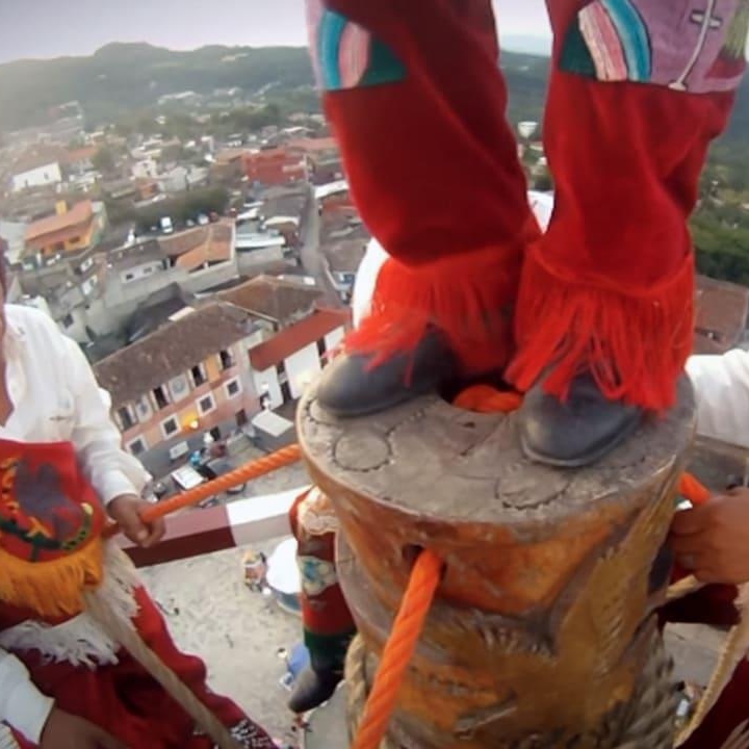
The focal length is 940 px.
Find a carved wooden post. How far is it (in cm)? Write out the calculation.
Location: (506, 574)
Edge pixels: (306, 398), (671, 726)
Span in pixels = √((671 − 306)² + (726 − 398)²) = 491 px
Actual span ≈ 41.8 cm
Depth = focal length × actual span ÷ span in pixels = 940 × 41.8 ÷ 491 = 80.0 cm
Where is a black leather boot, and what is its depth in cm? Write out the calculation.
Location: (383, 378)
Edge pixels: (315, 398), (453, 357)
Span in pixels = √((453 − 315)² + (398 − 357)²) = 144 px
Actual span ≈ 13.4 cm
Depth = focal length × actual span ÷ span in pixels = 940 × 13.4 ÷ 144 = 87.5 cm
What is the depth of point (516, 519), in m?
0.709
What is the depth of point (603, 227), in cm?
82.4
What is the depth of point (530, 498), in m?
0.735
